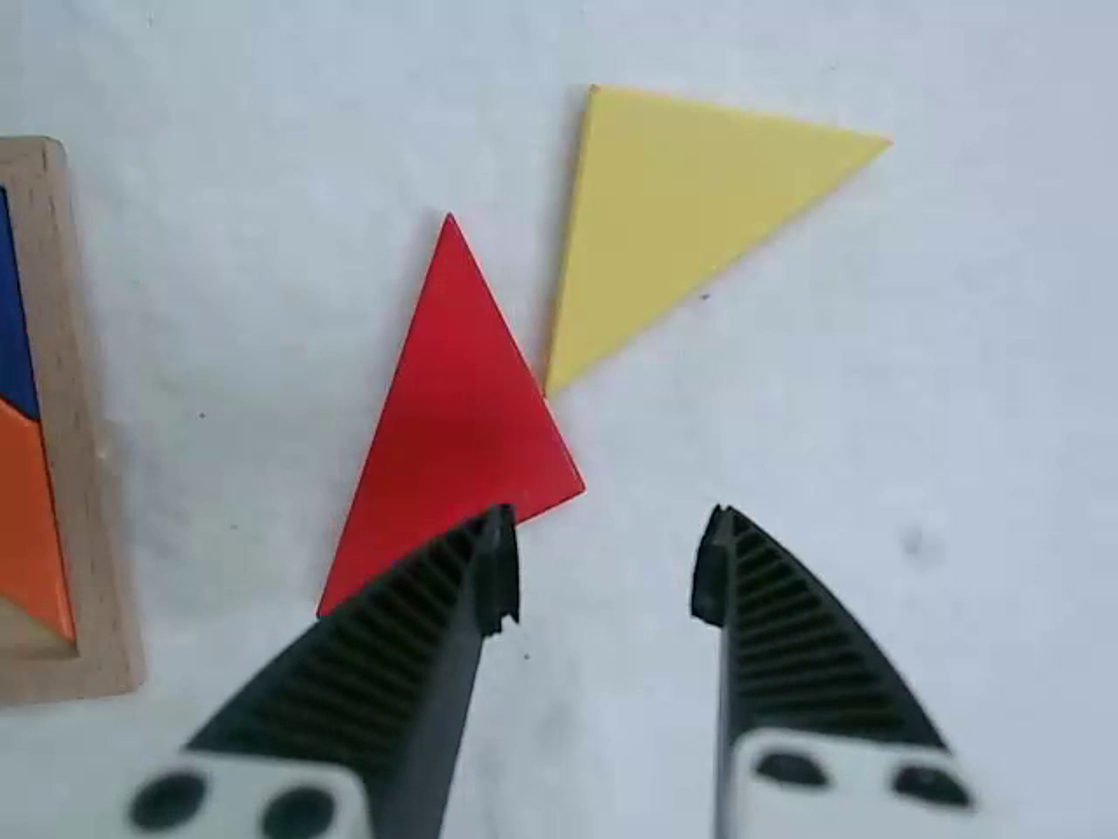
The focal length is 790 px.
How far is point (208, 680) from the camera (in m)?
0.188
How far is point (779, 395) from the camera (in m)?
0.186
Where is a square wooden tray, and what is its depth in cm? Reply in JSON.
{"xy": [88, 523], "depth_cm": 17.7}
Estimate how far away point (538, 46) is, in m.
0.174
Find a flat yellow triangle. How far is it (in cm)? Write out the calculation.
Position in the image: (683, 210)
Edges: (587, 95), (721, 272)
Span in the image = √((721 − 587)² + (272 − 95)²) = 222 px
True span ≈ 4.8 cm
Depth = focal length × true span / span in the image = 790 × 4.8 / 222 = 17.1 cm
